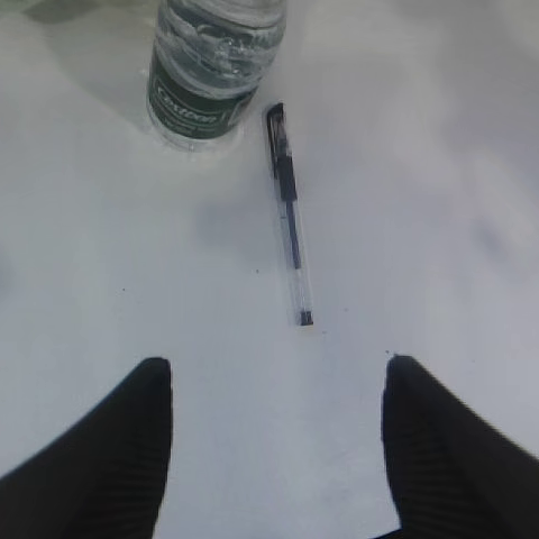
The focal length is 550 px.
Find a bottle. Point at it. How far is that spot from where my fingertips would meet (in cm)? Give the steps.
Where the fingertips would meet: at (278, 396), depth ≈ 12.0 cm
Bottle: at (207, 62), depth ≈ 26.3 cm
Forward = object depth − fingertip depth = 26.3 − 12.0 = 14.3 cm
Right of the fingertips ≈ -3.1 cm
Down from the fingertips ≈ -12.1 cm
Straight-line distance = √(forward² + right² + down²) = √(14.3² + (-3.1)² + (-12.1)²) = 19.0 cm
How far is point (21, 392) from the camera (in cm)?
30.7
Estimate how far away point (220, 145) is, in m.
0.366
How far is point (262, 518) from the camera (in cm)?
32.8
